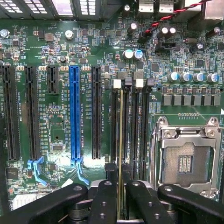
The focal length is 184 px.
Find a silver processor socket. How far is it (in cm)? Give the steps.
Position in the image: (186, 158)
Opposite edges: (151, 152), (218, 157)
Apparent size = √((218 - 151)² + (157 - 152)²) = 67 px
Physical size ≈ 7.6 cm
Depth = focal length · physical size / apparent size = 184 · 7.6 / 67 = 20.9 cm
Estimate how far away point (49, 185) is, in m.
0.195
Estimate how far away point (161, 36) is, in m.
0.174
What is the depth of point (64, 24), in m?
0.172
